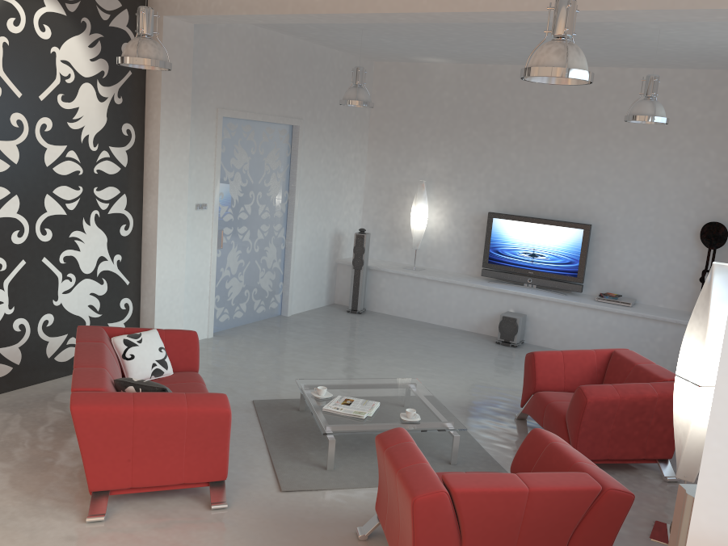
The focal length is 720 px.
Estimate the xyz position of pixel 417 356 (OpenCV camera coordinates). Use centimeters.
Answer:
(61, 95, 810)

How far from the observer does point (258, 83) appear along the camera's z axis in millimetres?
8269

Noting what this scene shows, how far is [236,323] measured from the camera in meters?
8.73

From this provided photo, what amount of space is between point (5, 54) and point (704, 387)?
18.1 ft

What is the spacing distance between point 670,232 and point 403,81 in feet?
13.7

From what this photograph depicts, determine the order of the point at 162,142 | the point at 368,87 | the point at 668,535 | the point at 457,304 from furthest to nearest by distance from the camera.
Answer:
the point at 368,87 → the point at 457,304 → the point at 162,142 → the point at 668,535

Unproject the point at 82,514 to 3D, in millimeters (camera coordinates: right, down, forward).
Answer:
(-1665, 1434, 4264)

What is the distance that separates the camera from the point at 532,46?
7.76m

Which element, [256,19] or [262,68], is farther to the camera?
[262,68]

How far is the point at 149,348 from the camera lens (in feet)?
18.2

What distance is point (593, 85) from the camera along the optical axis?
29.3ft

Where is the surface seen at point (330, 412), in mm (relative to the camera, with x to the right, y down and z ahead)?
(-250, 1053, 5405)

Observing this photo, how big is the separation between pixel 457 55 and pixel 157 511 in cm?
667

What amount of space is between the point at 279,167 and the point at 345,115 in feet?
5.01

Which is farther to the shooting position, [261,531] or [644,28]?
[644,28]

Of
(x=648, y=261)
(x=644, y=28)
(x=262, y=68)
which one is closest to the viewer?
(x=644, y=28)

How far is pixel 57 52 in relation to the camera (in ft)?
19.7

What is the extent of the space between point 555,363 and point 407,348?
2592mm

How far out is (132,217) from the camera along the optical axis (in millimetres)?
6960

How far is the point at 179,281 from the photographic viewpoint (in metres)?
7.37

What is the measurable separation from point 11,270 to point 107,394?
2305 mm

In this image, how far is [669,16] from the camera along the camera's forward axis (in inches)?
187
